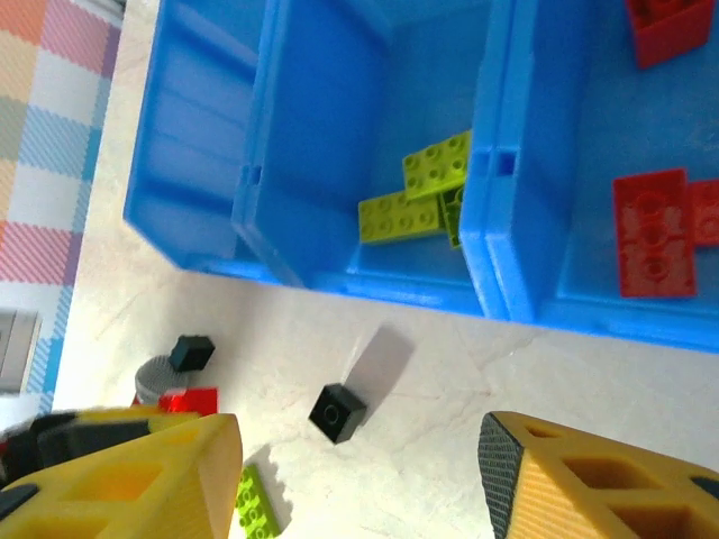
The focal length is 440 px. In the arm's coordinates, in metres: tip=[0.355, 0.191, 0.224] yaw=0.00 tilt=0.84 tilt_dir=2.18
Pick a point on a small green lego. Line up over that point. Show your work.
Small green lego: pixel (435, 168)
Spot straight below the gripper: (550, 383)
Offset right in the image: about -0.048 m
Offset up in the image: about 0.134 m
Image right, in the arm's axes = (cos(yaw), sin(yaw)) = (cos(0.00), sin(0.00)) = (1.000, 0.000)
Image up, in the arm's axes = (-sin(yaw), cos(yaw)) = (0.000, 1.000)
Move = offset right * image right + offset up * image up = -0.048 * (1.000, 0.000) + 0.134 * (0.000, 1.000) = (-0.048, 0.134) m
Goal = tip + move = (0.355, 0.191) + (-0.048, 0.134) = (0.307, 0.325) m
Distance to move = sqrt((-0.048)^2 + 0.134^2) = 0.142 m
Already lined up (within 0.02 m)? 0.142 >= 0.02, so no
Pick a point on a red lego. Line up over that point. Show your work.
Red lego: pixel (649, 201)
Spot straight below the gripper: (550, 383)
Offset right in the image: about 0.062 m
Offset up in the image: about 0.093 m
Image right, in the arm's axes = (cos(yaw), sin(yaw)) = (cos(0.00), sin(0.00)) = (1.000, 0.000)
Image up, in the arm's axes = (-sin(yaw), cos(yaw)) = (0.000, 1.000)
Move = offset right * image right + offset up * image up = 0.062 * (1.000, 0.000) + 0.093 * (0.000, 1.000) = (0.062, 0.093) m
Goal = tip + move = (0.355, 0.191) + (0.062, 0.093) = (0.417, 0.284) m
Distance to move = sqrt(0.062^2 + 0.093^2) = 0.112 m
Already lined up (within 0.02 m)? 0.112 >= 0.02, so no
